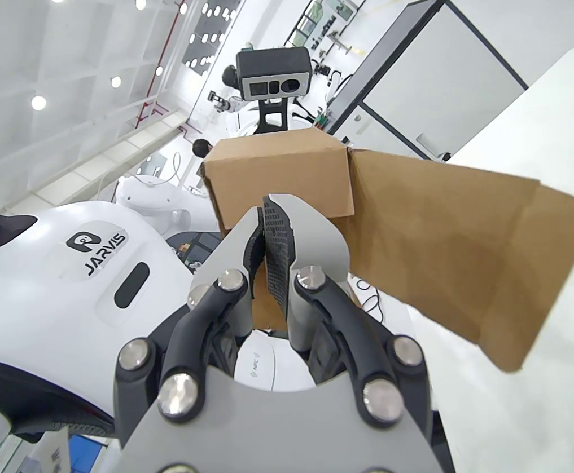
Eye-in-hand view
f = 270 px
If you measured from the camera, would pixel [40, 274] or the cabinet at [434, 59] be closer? pixel [40, 274]
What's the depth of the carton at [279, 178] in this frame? roughly 163 mm
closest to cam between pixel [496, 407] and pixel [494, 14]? pixel [496, 407]
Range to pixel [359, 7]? roughly 5155 mm
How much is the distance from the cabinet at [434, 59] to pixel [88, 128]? roughly 6305 mm
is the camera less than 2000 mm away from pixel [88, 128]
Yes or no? no
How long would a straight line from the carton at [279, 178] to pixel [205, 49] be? roughly 7797 mm
